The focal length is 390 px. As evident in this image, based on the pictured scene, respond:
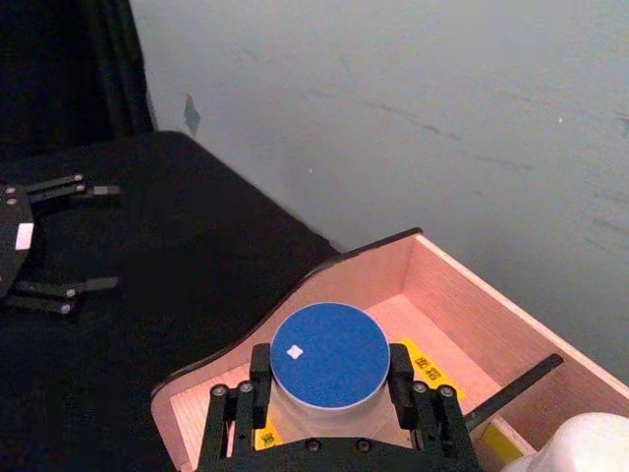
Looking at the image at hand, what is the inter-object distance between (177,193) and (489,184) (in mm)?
430

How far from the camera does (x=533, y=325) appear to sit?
0.651 feet

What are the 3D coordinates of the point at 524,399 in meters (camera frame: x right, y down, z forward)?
(0.100, 0.077, 0.180)

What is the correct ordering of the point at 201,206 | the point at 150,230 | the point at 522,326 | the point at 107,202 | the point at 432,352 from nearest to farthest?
the point at 522,326, the point at 432,352, the point at 107,202, the point at 150,230, the point at 201,206

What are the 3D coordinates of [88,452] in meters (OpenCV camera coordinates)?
(-0.158, 0.153, 0.271)

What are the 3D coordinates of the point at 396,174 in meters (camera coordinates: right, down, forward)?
(0.077, -0.056, 0.353)

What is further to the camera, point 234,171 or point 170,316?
point 234,171

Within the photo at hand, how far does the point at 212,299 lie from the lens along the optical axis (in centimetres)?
39.6

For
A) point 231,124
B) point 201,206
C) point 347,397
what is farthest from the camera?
point 231,124

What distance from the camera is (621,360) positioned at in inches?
9.96

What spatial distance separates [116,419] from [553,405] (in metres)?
0.29

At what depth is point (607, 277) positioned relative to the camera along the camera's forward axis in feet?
0.79

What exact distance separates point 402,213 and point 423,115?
0.311 ft

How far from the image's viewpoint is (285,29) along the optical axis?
404 millimetres

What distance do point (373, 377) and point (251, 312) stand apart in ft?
0.84

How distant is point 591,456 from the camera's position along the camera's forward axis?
0.305 feet

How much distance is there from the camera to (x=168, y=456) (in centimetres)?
27.1

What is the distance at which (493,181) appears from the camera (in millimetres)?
279

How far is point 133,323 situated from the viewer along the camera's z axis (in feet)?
1.20

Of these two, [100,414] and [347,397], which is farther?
[100,414]

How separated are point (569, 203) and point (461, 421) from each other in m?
0.19

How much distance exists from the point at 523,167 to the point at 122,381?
1.137ft

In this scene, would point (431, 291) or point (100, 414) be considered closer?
point (431, 291)
